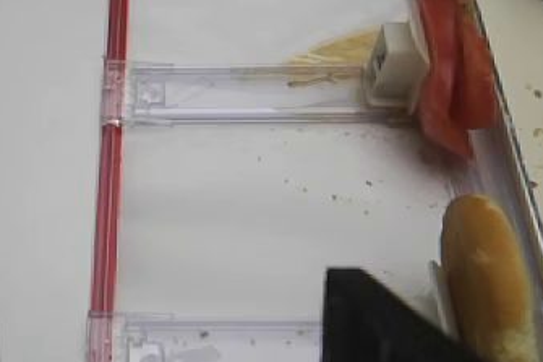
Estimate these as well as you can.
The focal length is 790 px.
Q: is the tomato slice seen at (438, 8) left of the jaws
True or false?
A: false
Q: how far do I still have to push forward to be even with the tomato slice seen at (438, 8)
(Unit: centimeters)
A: approx. 26.3 centimeters
